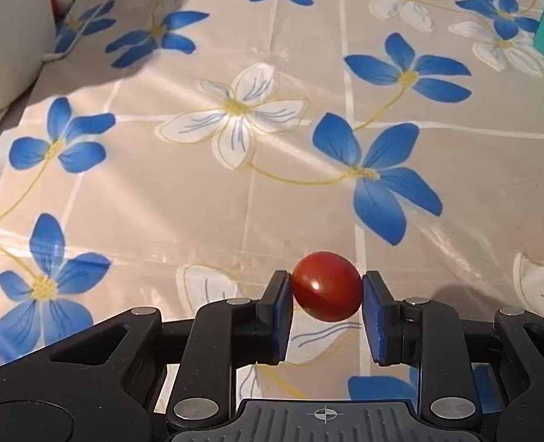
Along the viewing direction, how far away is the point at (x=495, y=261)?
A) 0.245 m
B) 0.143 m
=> A) 0.245 m
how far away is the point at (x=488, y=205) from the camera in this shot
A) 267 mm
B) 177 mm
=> A) 267 mm
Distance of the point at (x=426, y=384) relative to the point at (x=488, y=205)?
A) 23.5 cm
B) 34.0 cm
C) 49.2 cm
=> A) 23.5 cm
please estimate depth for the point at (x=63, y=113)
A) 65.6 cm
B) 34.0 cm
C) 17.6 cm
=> B) 34.0 cm
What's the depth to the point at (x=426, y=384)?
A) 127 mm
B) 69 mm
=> B) 69 mm
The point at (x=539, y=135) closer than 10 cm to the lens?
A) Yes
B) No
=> B) No
